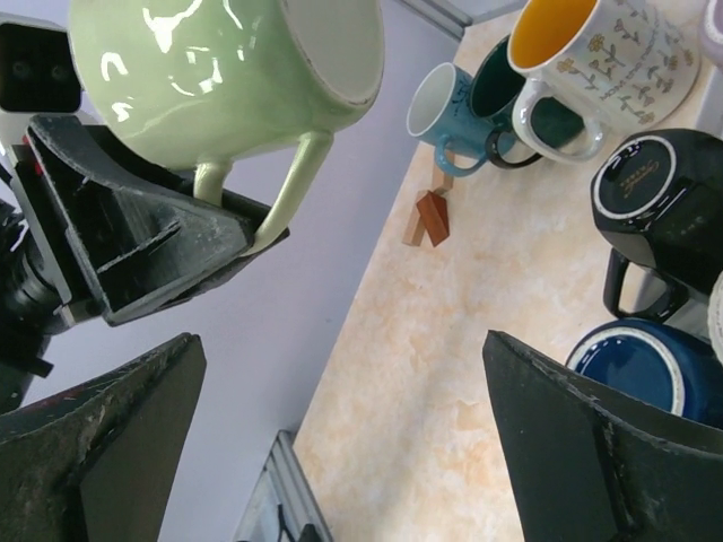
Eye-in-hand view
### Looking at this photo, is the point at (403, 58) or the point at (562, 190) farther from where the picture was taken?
the point at (403, 58)

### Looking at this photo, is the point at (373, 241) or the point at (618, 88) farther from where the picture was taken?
the point at (373, 241)

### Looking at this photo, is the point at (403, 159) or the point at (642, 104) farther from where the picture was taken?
the point at (403, 159)

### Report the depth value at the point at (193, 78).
15.9 cm

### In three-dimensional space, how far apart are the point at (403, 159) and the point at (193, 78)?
66.0 cm

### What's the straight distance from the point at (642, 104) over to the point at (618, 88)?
2.7 cm

